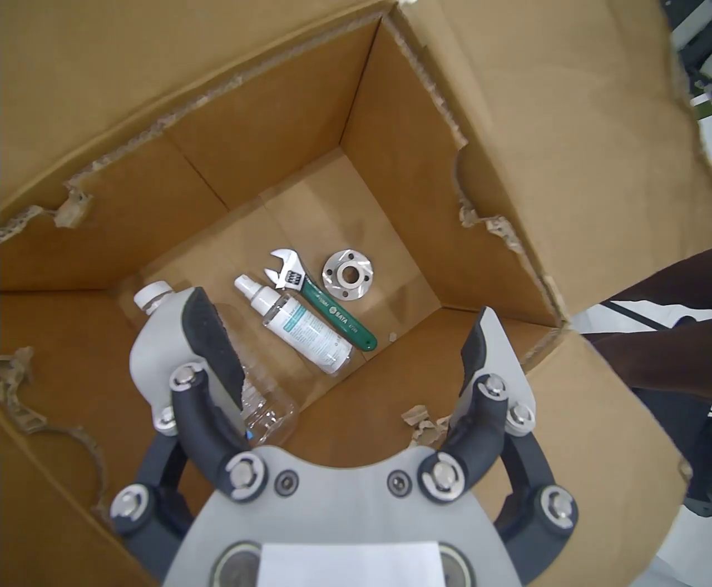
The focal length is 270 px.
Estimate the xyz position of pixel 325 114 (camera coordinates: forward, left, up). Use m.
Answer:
(0.216, 0.017, 0.150)

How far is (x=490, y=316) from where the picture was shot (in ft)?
0.375

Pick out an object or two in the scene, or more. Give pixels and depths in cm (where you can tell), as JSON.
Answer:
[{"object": "small spray bottle", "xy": [303, 328], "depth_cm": 25.8}, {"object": "round metal flange", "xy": [347, 274], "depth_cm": 30.1}, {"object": "clear plastic bottle", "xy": [264, 391]}, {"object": "box", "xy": [389, 139], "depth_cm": 21.9}, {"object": "green-handled wrench", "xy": [328, 313], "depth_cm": 29.2}]

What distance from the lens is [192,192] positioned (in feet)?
0.650

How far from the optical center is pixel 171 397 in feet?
0.239

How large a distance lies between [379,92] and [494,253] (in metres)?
0.148

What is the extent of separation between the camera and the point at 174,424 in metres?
0.074

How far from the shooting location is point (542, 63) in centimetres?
15.4

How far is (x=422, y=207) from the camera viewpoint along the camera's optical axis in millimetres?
239

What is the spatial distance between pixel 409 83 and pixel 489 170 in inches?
3.02

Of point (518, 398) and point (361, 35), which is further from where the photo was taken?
point (361, 35)

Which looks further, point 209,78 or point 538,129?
point 538,129

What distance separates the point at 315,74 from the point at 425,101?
0.238ft

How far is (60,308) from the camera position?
18.7cm

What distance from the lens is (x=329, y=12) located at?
0.437 feet

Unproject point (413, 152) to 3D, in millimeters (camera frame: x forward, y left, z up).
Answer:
(205, -52, 112)

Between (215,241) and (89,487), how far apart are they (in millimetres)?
218

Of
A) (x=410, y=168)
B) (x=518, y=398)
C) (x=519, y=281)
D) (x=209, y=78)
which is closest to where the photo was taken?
(x=518, y=398)
